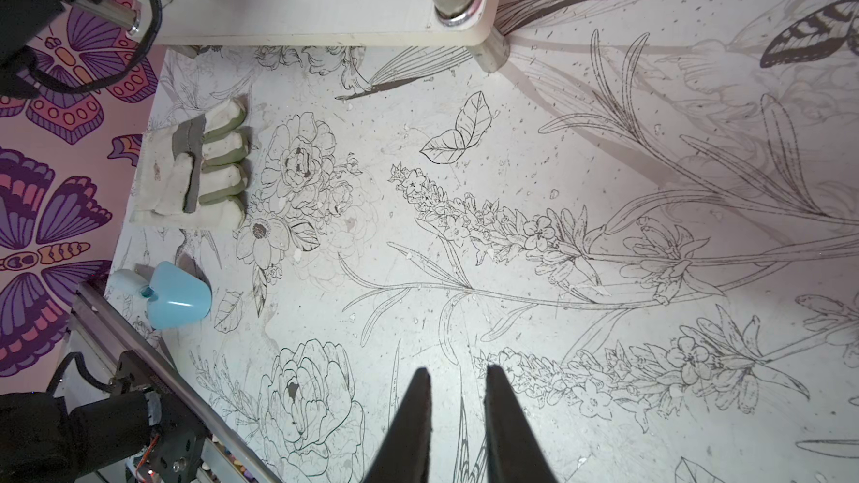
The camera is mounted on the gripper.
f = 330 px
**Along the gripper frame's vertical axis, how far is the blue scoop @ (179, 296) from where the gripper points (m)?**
0.169 metres down.

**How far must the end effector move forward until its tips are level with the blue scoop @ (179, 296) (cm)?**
22.3 centimetres.

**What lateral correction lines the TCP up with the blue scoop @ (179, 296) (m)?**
0.318 metres left.

